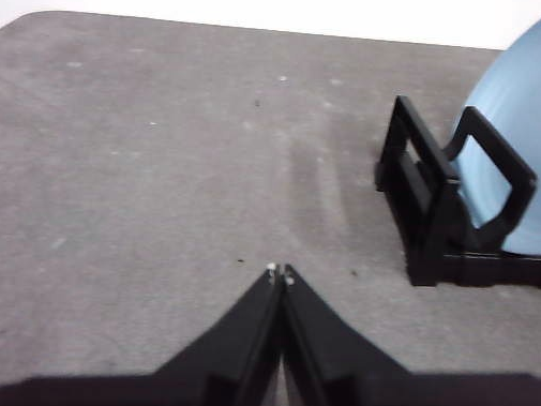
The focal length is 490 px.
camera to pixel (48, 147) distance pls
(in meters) 0.391
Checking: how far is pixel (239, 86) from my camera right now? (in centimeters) 52.5
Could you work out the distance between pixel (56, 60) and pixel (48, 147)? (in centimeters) 19.6
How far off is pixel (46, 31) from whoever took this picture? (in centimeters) 61.7
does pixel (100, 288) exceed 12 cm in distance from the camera Yes
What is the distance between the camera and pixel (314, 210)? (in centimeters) 35.1
